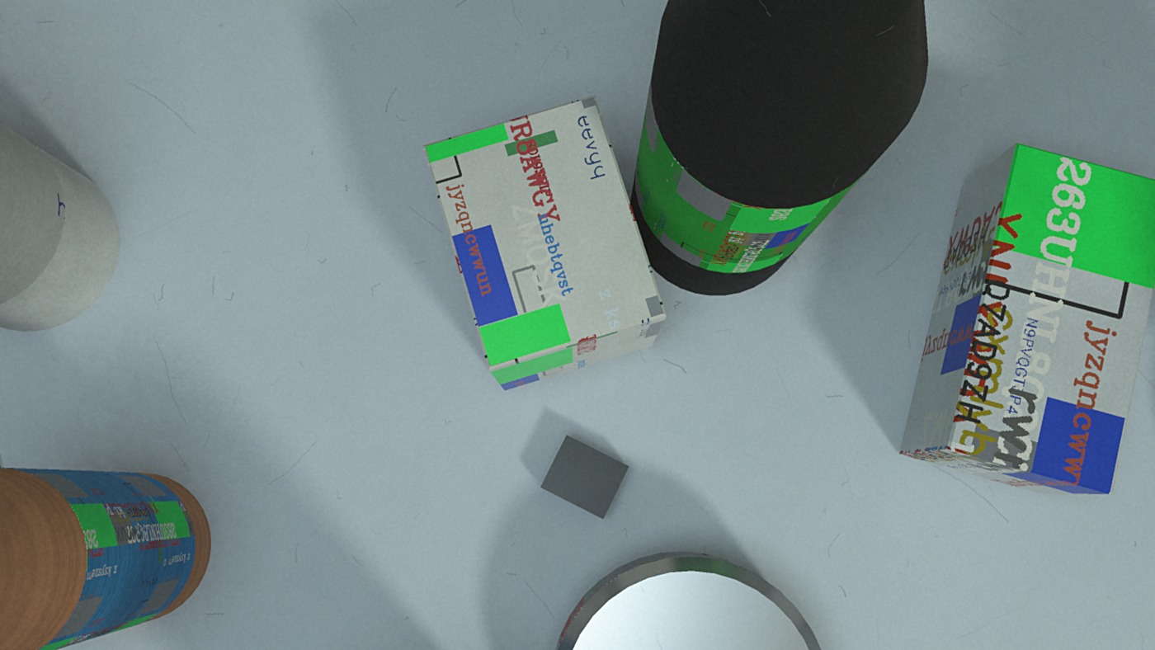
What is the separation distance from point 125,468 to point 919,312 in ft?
0.907

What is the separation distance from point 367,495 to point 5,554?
132 mm

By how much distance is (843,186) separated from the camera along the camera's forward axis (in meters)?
0.246

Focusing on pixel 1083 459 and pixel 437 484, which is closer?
pixel 1083 459

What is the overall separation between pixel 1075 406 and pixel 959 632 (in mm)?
88

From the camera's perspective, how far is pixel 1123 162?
37.2 cm

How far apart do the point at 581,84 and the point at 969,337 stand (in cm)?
15.9

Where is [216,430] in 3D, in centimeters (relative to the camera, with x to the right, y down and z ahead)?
(-12.3, 3.6, 35.9)

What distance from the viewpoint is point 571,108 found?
12.12 inches

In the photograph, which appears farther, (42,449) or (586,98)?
(42,449)

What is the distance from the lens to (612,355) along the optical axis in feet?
1.160

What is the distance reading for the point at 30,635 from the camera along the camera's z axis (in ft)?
0.809

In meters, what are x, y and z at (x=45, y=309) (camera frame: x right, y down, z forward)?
(-0.175, -0.005, 0.346)

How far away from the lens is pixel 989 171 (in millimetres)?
343

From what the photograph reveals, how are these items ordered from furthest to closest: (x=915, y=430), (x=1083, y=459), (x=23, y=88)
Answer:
(x=23, y=88) → (x=915, y=430) → (x=1083, y=459)

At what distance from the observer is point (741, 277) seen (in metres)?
0.335

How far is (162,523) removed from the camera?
316 millimetres

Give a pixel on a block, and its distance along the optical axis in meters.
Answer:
(584, 477), 0.346 meters
